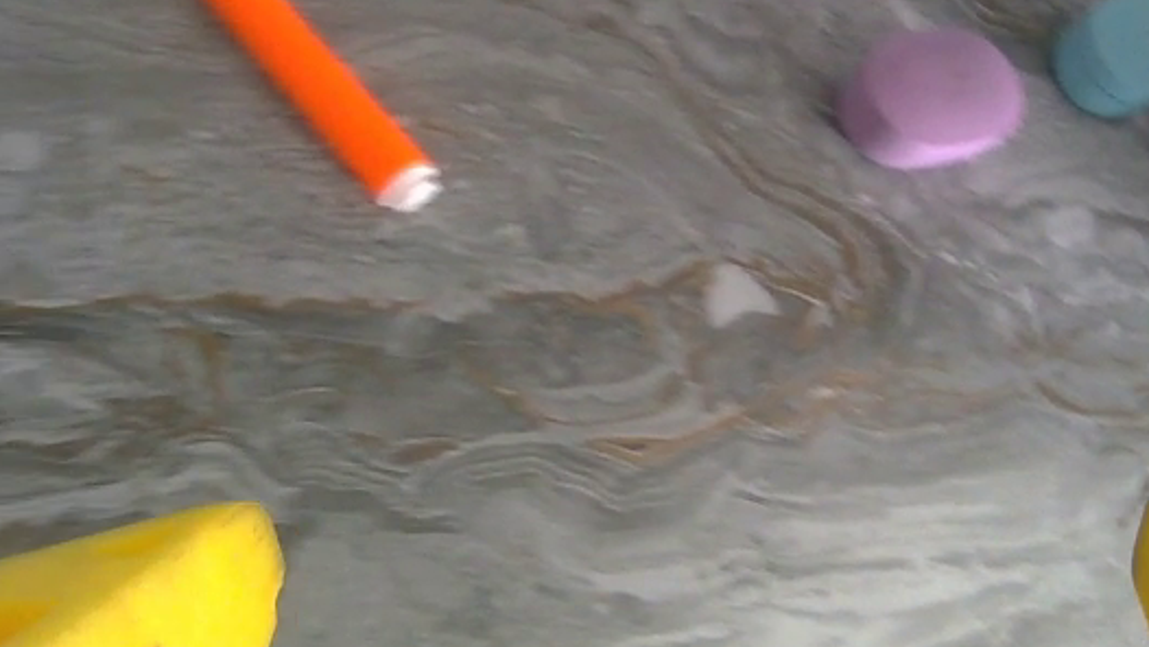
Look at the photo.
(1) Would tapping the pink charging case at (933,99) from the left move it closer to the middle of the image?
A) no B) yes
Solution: A
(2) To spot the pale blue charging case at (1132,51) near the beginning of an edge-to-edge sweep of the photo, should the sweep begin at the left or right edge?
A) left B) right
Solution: B
